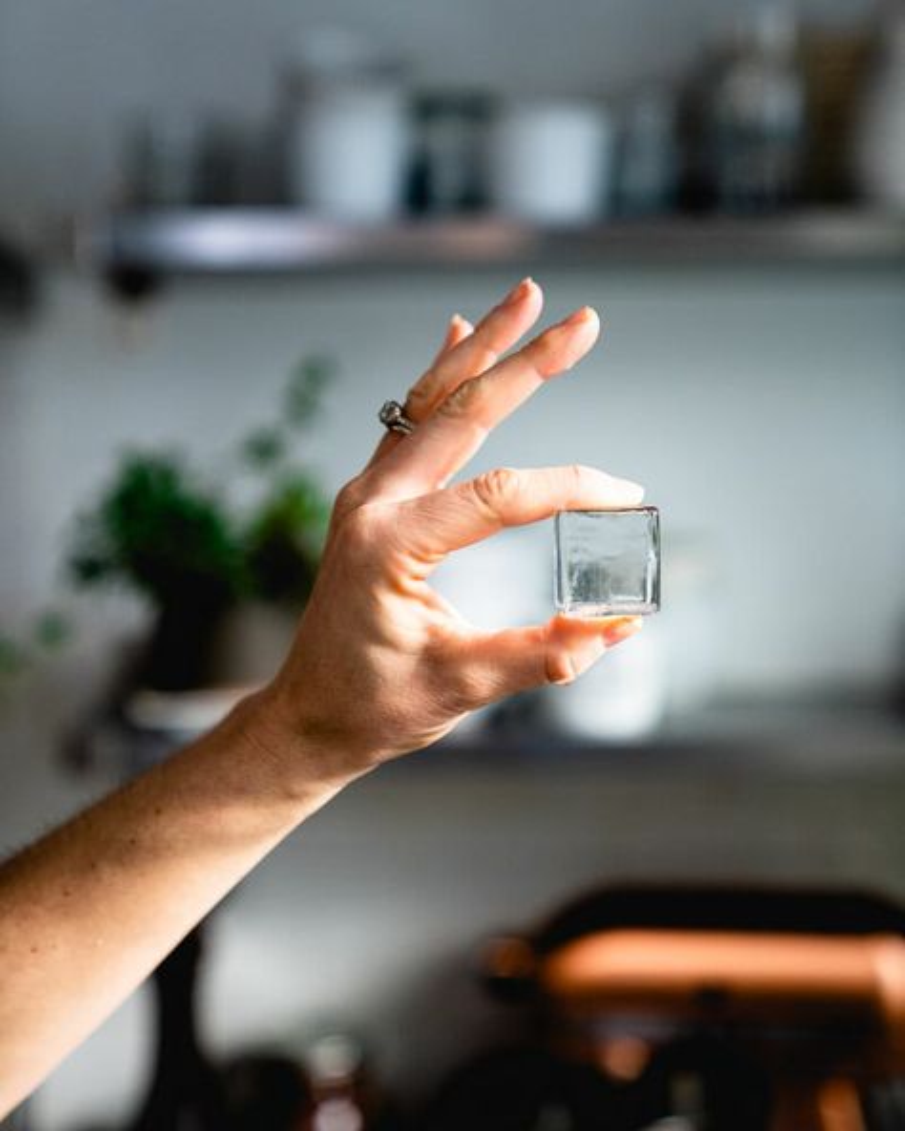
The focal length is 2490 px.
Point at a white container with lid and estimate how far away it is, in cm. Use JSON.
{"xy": [350, 130], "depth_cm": 191.3}
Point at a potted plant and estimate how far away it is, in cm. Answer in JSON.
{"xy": [212, 547], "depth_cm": 193.5}
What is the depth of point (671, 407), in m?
2.106
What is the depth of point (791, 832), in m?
2.122
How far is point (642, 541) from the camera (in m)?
1.093
